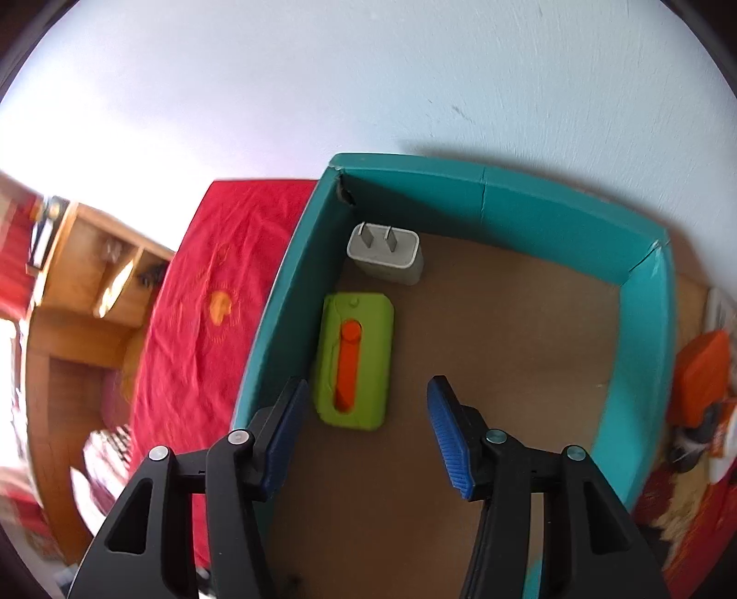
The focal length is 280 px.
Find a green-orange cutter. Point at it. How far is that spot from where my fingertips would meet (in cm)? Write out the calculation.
Where the fingertips would meet: at (370, 387), depth: about 12.9 cm
Green-orange cutter: at (354, 348), depth: about 14.2 cm
Ahead = object depth - fingertip depth = 14.2 - 12.9 = 1.3 cm
Right of the fingertips: about -0.8 cm
Down from the fingertips: about -1.7 cm
Distance = sqrt(ahead^2 + right^2 + down^2) = sqrt(1.3^2 + (-0.8)^2 + (-1.7)^2) = 2.3 cm
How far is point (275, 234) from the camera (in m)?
0.199
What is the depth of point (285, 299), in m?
0.124
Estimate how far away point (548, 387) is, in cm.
12.7
